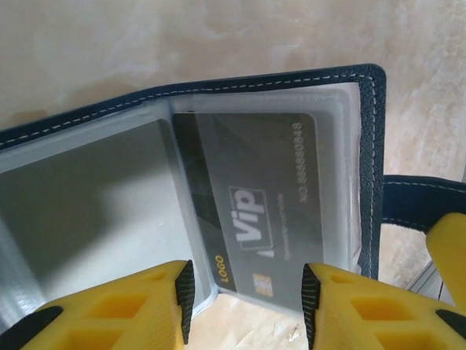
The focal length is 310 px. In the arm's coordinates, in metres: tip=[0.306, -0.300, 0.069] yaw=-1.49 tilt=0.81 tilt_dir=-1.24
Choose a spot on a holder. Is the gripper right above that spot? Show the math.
Holder: at (369, 153)
Going straight down, the gripper lands at: (166, 225)
Gap right in the image: about 0.041 m
Gap up in the image: about 0.034 m
Image right, in the arm's axes = (cos(yaw), sin(yaw)) = (cos(-1.49), sin(-1.49)) = (0.081, -0.997)
Image up, in the arm's axes = (-sin(yaw), cos(yaw)) = (0.997, 0.081)
Move = gap right * image right + gap up * image up = 0.041 * (0.081, -0.997) + 0.034 * (0.997, 0.081) = (0.037, -0.038) m
New position = tip + move = (0.306, -0.300) + (0.037, -0.038) = (0.343, -0.338) m
Distance to move = sqrt(0.037^2 + (-0.038)^2) = 0.053 m
Lined up (within 0.02 m)? 0.053 >= 0.02, so no
